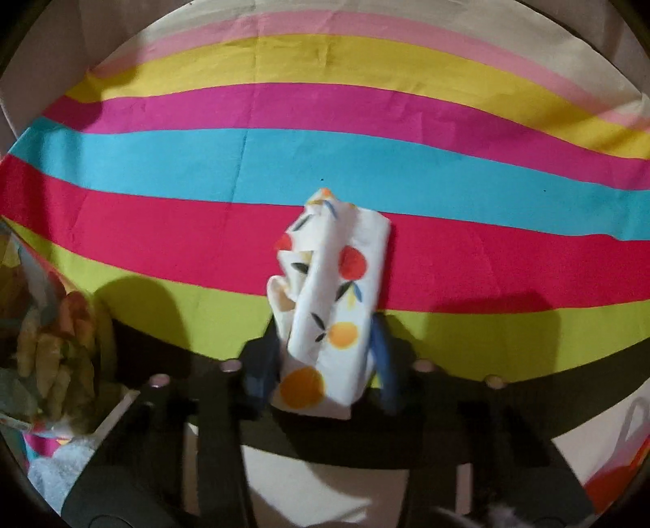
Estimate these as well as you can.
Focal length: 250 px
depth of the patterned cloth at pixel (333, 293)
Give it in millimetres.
About 115 millimetres.

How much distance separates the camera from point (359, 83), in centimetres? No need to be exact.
About 16 centimetres.

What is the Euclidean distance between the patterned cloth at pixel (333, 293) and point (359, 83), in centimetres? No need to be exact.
About 16 centimetres.

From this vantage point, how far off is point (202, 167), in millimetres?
About 175 millimetres.

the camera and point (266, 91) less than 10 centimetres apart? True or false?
False.

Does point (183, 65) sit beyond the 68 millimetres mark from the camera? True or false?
True.

